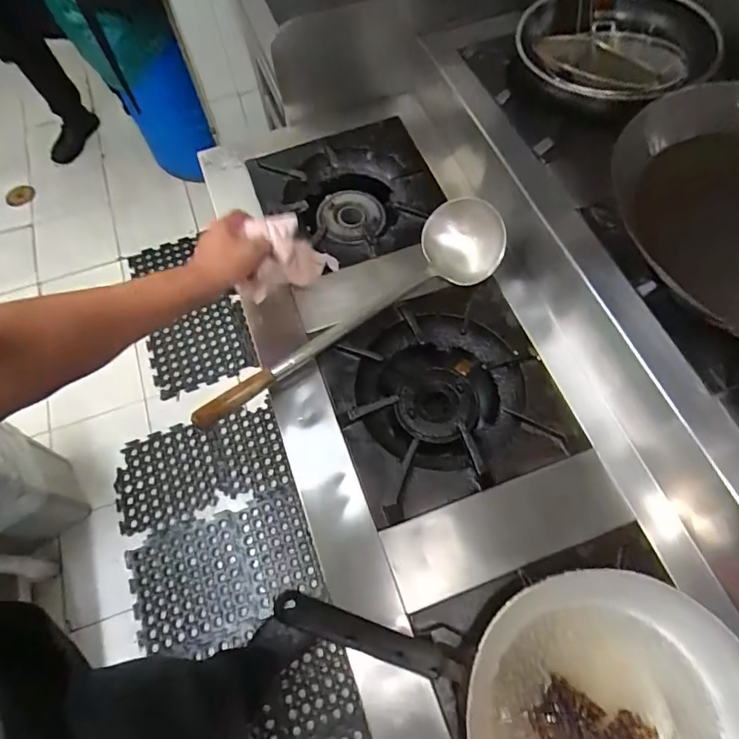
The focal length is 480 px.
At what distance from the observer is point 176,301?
20.89 inches

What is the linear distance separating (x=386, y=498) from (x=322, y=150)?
619mm

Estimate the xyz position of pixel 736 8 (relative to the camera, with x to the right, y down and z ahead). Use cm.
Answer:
(66.6, -65.6, 86.8)

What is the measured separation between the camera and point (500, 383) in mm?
706

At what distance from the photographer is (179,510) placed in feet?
4.448

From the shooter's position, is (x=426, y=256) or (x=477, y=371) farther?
(x=477, y=371)

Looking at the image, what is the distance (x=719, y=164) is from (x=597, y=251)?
17.1 cm

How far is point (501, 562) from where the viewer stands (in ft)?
1.882

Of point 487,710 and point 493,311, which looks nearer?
point 487,710

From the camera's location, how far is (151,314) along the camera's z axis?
0.509m

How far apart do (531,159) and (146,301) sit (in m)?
0.605

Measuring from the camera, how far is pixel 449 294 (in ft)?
2.368

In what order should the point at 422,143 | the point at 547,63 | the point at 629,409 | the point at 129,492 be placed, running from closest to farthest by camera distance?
the point at 629,409 < the point at 547,63 < the point at 422,143 < the point at 129,492

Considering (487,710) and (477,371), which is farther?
(477,371)

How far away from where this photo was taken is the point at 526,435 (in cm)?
63.2

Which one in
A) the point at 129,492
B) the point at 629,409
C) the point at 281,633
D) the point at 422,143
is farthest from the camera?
the point at 129,492

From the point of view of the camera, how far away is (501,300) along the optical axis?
2.344 feet

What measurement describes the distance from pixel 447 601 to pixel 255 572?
34.53 inches

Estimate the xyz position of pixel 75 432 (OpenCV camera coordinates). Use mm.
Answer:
(-878, 189, 1427)

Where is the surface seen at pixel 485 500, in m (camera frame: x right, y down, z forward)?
(0.147, 0.166, 0.605)

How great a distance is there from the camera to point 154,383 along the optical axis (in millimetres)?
1499

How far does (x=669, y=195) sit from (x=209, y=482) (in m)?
1.274

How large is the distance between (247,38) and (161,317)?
819mm
